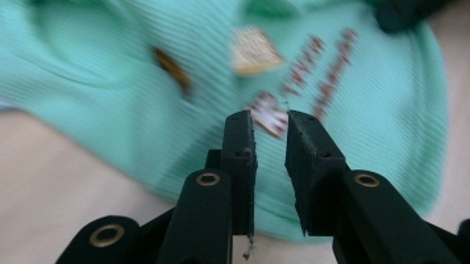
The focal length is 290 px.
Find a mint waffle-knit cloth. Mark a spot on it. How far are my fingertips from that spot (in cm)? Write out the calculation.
Where the fingertips would meet: pixel (269, 135), depth ~ 11.4 cm
Mint waffle-knit cloth: pixel (105, 37), depth ~ 13.2 cm
Ahead = object depth - fingertip depth = 13.2 - 11.4 = 1.8 cm
Right of the fingertips ~ -7.4 cm
Down from the fingertips ~ -4.5 cm
Total distance = sqrt(ahead**2 + right**2 + down**2) = sqrt(1.8**2 + (-7.4)**2 + (-4.5)**2) = 8.8 cm
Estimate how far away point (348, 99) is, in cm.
13.7
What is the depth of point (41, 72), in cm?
11.7
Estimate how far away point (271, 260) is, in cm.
9.9
